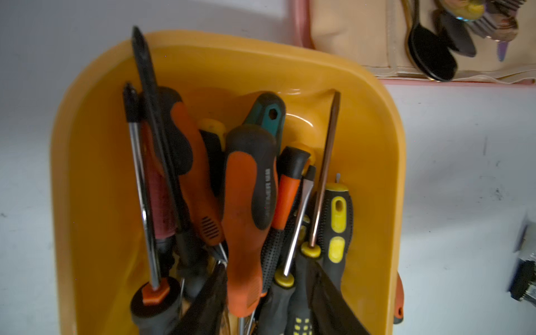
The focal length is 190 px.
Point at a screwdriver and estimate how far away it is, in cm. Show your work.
Pixel: (250, 178)
Edges: (222, 219), (270, 223)
Size in the image = √((270 - 222)² + (223 - 219)²) = 48 px
Real size ≈ 2.4 cm
Depth = focal length · real size / size in the image = 190 · 2.4 / 48 = 9.5 cm
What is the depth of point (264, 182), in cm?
9.0
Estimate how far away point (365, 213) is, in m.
0.123
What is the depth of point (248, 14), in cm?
13.9
